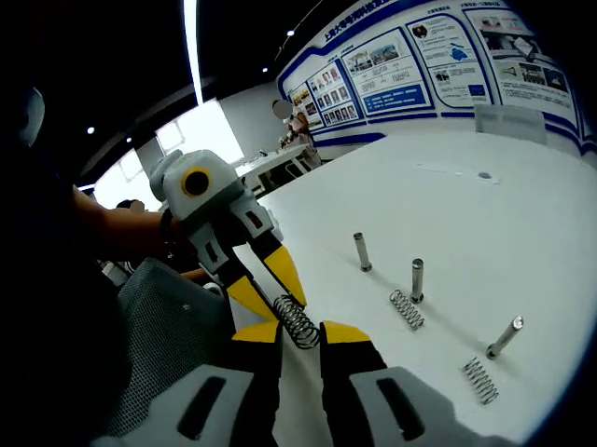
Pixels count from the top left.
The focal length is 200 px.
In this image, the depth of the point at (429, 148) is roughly 578mm.
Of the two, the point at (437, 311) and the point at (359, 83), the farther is the point at (359, 83).
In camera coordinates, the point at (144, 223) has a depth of 232mm.
